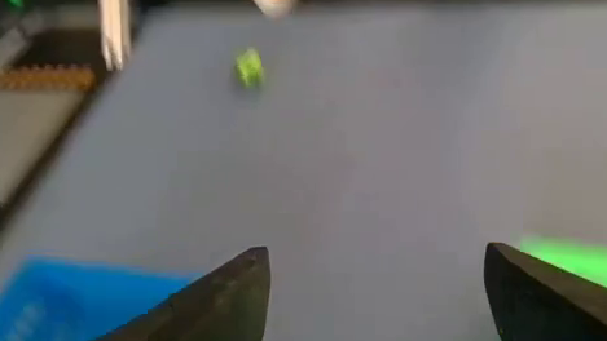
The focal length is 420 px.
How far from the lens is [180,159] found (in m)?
0.349

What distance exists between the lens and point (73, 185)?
34.9cm

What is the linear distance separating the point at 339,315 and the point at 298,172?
118 mm

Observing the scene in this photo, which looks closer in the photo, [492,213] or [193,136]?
[492,213]

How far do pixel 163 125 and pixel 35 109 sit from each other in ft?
0.477

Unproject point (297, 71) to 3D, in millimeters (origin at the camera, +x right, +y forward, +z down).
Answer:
(-5, 401, -92)

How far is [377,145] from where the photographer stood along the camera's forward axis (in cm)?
32.6

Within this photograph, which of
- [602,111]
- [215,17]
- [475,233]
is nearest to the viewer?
[475,233]

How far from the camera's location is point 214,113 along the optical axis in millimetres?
381

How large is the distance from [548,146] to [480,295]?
5.33 inches

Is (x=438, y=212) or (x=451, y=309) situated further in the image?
(x=438, y=212)

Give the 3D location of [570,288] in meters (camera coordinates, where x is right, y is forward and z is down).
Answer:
(0.049, 0.072, 0.022)

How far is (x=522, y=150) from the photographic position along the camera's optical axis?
0.301 m

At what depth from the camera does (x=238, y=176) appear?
1.074 feet

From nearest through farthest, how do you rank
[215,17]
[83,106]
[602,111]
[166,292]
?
1. [166,292]
2. [602,111]
3. [83,106]
4. [215,17]

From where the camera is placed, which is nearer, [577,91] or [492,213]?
[492,213]

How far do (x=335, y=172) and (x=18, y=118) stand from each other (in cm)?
31.8

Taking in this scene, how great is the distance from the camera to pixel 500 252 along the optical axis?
93mm

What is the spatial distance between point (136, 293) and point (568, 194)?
28.3cm

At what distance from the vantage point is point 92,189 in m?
0.342

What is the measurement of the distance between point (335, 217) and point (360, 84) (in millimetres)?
143

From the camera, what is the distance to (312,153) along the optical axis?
0.332 m

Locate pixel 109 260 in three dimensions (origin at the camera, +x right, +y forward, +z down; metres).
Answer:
(-0.133, 0.295, 0.063)
